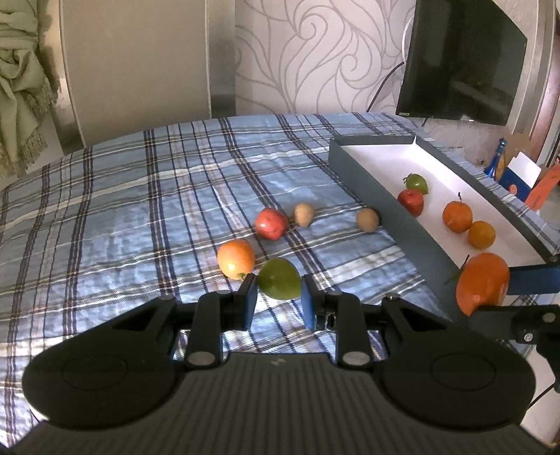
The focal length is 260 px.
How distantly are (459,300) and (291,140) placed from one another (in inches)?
14.35

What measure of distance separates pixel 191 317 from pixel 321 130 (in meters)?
0.44

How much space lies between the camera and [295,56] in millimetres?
529

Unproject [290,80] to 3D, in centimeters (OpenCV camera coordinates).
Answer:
(2.7, -33.6, 56.9)

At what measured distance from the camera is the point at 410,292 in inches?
8.10

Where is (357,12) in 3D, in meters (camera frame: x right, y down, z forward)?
(0.197, -0.526, 0.485)

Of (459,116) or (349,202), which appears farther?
(459,116)

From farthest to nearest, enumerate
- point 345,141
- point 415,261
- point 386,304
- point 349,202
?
point 345,141
point 349,202
point 415,261
point 386,304

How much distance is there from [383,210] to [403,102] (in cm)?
53.2

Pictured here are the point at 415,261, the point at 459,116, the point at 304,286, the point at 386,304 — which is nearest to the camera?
the point at 386,304

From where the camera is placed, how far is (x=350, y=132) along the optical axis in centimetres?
46.9

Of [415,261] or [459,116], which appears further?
[459,116]

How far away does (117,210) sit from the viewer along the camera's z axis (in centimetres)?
27.7

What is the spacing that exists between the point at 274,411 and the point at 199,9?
1.794 ft

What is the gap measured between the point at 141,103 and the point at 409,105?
0.69m

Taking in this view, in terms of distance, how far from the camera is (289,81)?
0.57m

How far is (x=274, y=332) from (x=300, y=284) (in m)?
0.06

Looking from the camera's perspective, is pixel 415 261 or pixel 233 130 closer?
pixel 415 261

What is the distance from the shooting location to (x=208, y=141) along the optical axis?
387mm

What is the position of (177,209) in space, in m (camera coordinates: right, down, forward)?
(-0.116, -0.012, 0.281)

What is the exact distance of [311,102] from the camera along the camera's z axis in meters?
0.63

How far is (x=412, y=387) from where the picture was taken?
0.149ft

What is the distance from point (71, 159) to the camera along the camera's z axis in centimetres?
30.9
